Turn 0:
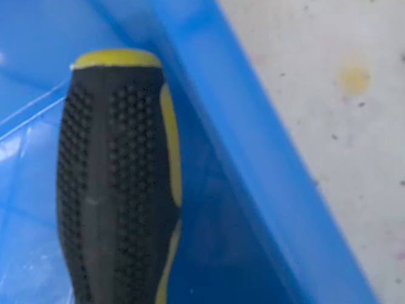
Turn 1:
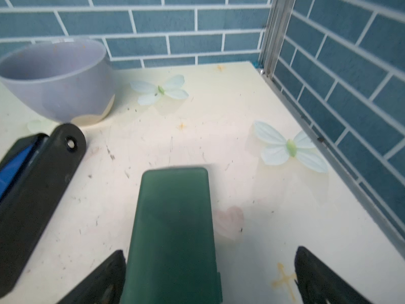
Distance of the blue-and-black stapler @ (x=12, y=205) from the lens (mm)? 142mm.
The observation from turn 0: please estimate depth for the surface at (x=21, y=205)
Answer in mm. Depth: 107mm.
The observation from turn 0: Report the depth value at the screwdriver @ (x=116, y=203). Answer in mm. Looks like 64mm.
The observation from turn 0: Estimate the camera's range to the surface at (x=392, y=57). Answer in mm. Somewhere near 109mm.
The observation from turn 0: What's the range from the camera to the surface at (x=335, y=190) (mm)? Approximately 110mm.
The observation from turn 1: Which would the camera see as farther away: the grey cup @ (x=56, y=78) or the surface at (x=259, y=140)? The surface at (x=259, y=140) is the more distant one.
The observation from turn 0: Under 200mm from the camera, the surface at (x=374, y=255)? yes
